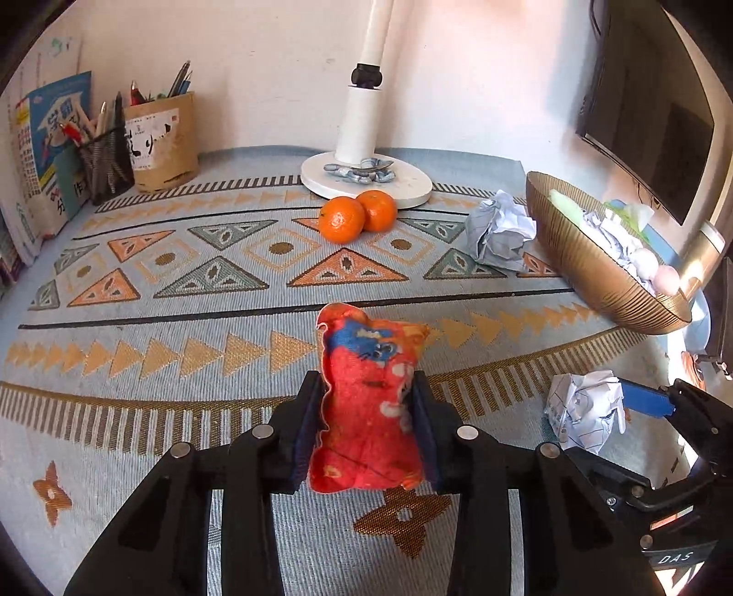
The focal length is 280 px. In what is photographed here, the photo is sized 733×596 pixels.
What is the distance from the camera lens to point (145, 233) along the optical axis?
0.21 m

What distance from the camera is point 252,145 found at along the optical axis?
34.2 cm

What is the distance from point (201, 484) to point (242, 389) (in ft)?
0.24

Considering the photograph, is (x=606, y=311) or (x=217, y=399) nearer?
(x=217, y=399)

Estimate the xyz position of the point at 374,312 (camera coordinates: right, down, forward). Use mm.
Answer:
(7, 4, 181)

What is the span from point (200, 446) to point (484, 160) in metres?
0.54

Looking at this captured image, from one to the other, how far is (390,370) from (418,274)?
0.12 metres

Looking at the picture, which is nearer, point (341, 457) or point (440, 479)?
point (440, 479)

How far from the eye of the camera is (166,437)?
104 mm

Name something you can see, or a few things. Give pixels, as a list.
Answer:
- dark monitor (650, 128)

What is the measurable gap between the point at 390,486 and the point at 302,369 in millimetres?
77

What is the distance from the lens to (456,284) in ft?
0.70

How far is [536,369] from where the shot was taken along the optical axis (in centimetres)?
16.6

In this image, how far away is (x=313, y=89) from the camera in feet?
0.98

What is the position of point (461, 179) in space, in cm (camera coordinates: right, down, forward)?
(15.5, -20.1, 39.4)

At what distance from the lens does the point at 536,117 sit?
364 millimetres

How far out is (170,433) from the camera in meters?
0.11

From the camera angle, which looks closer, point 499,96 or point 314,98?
point 314,98
